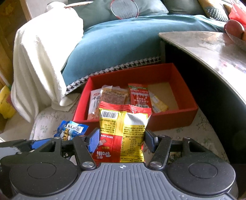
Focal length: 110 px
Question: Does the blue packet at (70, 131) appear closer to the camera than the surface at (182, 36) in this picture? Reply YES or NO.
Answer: YES.

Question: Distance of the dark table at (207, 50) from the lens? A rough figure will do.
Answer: About 20 cm.

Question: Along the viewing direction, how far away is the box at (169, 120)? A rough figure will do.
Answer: About 22 cm.

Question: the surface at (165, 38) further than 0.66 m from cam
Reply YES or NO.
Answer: NO.

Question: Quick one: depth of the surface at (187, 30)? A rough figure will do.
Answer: About 33 cm.

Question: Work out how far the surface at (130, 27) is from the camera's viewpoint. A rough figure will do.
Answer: About 39 cm.

